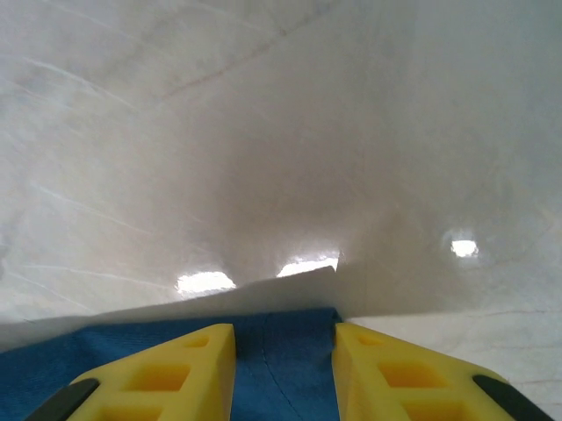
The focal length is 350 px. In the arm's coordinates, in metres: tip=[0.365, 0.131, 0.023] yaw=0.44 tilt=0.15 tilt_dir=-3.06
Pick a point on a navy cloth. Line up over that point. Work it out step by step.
Navy cloth: at (284, 383)
Going straight down, the gripper lands at: (285, 324)
Gap right in the image ≈ 0.000 m
Gap up in the image ≈ -0.020 m
Image right, in the arm's axes = (cos(yaw), sin(yaw)) = (cos(0.44), sin(0.44)) = (0.905, 0.426)
Image up, in the arm's axes = (-sin(yaw), cos(yaw)) = (-0.426, 0.905)
Move = gap right · image right + gap up · image up = 0.000 · (0.905, 0.426) + (-0.020) · (-0.426, 0.905) = (0.009, -0.018) m
Goal = tip + move = (0.365, 0.131) + (0.009, -0.018) = (0.374, 0.113) m
Distance to move = √(0.009² + (-0.018)²) = 0.02012 m
Lined up before the move (within 0.02 m)? 0.02012 ≥ 0.02, so no
